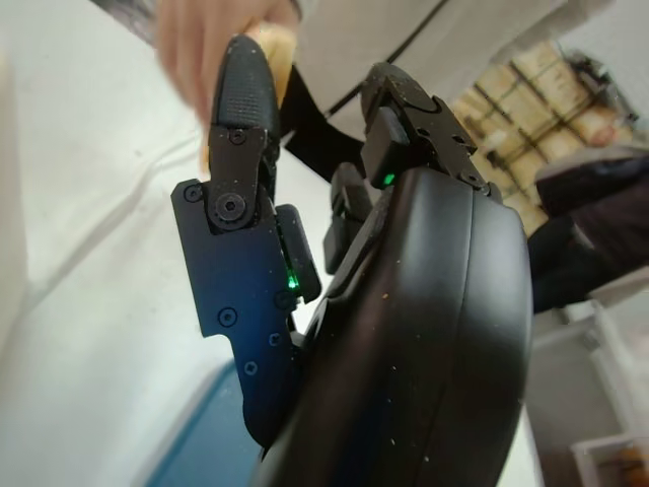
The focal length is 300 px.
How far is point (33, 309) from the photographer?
0.608 ft

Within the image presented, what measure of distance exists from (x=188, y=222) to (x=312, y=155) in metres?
0.51

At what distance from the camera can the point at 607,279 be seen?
3.765 ft

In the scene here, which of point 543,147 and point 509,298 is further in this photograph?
point 543,147

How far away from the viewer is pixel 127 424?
18.3cm

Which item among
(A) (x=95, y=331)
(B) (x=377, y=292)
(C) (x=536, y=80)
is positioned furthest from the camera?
(C) (x=536, y=80)

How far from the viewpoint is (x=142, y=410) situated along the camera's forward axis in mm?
191

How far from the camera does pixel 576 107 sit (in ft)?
8.87

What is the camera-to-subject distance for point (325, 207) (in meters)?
0.45

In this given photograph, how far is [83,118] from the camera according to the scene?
0.29m

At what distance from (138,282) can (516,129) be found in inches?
140.56

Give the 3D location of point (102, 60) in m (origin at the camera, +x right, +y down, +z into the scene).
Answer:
(-0.244, -0.206, 0.348)

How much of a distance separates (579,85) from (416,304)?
3.73 m

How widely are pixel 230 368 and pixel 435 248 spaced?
0.703 feet

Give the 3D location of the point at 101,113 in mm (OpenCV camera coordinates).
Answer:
(-214, -127, 305)

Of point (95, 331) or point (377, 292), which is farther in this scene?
point (95, 331)

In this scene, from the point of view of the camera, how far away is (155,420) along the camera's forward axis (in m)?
0.19

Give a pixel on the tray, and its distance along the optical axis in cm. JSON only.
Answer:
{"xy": [209, 446], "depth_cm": 20.1}
